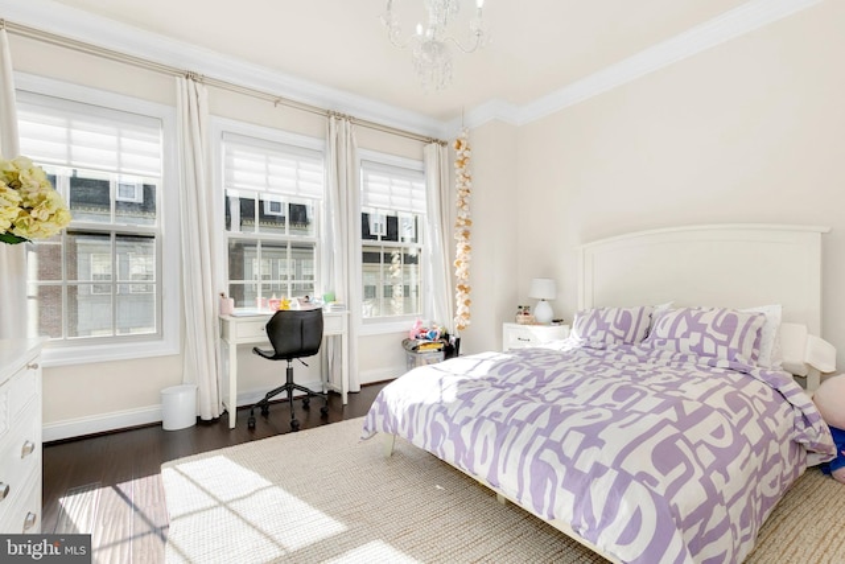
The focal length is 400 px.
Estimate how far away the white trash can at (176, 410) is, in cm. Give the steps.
Edges: (178, 385), (178, 430)
Physical span ~ 34.7 cm
Apparent span = 430 - 385 = 45 px
Distance from the camera = focal length * physical span / apparent span = 400 * 34.7 / 45 = 308.4 cm
